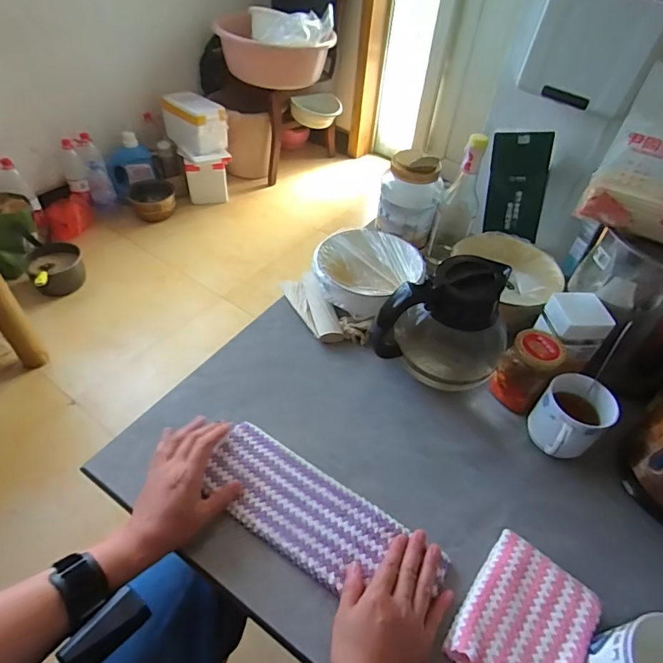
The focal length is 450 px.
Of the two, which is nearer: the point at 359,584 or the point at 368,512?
the point at 359,584

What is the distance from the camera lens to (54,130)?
1643 millimetres

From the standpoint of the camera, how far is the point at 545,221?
2.859 ft

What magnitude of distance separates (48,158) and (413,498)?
182.6 cm

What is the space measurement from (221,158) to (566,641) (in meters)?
1.866

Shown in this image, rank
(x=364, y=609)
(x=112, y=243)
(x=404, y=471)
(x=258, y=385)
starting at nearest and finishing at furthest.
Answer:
(x=364, y=609) → (x=404, y=471) → (x=258, y=385) → (x=112, y=243)

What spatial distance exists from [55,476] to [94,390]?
0.253m

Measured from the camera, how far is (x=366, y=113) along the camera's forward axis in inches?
88.41

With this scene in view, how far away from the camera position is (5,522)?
1072mm

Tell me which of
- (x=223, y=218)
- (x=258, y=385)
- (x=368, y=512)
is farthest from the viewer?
(x=223, y=218)

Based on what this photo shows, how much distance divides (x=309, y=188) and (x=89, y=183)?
3.061ft

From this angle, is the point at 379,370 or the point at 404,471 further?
the point at 379,370

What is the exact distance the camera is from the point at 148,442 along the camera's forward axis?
0.572m

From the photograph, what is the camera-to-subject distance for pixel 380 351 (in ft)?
2.066

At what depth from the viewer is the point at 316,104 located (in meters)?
2.039

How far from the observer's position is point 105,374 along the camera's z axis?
1.347m

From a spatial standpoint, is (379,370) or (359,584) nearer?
(359,584)

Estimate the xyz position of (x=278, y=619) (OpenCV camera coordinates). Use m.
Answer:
(-0.053, 0.288, 0.447)

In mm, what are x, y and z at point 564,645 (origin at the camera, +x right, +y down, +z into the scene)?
(217, 293, 417)

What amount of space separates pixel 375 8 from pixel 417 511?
2170 mm

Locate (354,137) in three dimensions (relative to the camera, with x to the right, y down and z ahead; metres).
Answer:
(0.121, -1.008, 2.319)

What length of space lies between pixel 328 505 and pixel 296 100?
193.7cm

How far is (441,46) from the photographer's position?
1.998 meters
